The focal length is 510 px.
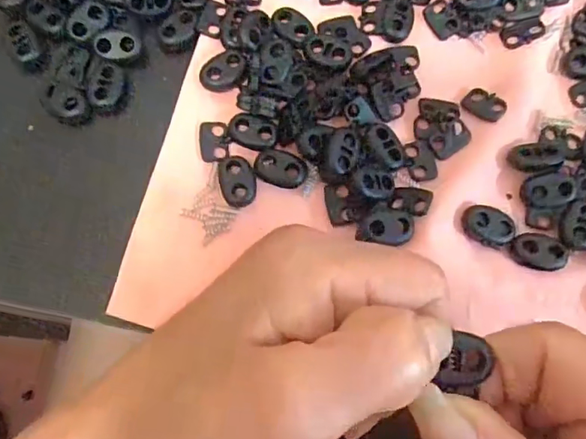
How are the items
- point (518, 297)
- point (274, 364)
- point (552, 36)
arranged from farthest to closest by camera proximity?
point (552, 36)
point (518, 297)
point (274, 364)

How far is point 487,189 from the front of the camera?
0.21 metres

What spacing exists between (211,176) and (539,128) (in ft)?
0.47

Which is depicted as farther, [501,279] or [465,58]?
[465,58]

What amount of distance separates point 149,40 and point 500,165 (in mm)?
164

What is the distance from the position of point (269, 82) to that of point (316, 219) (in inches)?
2.43

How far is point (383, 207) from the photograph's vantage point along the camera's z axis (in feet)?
0.67

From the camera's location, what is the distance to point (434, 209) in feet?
0.68

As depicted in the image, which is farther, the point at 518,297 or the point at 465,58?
the point at 465,58

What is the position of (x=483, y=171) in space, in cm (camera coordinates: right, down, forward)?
(8.1, -2.1, 21.7)

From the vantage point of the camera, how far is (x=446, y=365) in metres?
0.14

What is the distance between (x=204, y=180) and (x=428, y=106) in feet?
0.34

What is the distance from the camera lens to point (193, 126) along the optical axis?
0.22 meters

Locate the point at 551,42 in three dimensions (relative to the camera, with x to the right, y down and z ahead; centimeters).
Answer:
(11.8, -8.1, 23.2)

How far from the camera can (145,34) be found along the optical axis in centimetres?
22.8

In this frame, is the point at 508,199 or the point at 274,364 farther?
the point at 508,199

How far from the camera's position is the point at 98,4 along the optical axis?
0.745 feet

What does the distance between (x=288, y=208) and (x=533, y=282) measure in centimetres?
10.4

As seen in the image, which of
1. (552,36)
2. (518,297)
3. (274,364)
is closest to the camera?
(274,364)

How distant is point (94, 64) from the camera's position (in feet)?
0.73

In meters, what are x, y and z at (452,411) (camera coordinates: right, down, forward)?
(0.043, 0.052, 0.137)

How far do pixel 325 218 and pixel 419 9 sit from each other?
0.11 meters

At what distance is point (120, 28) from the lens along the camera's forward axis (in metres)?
0.23
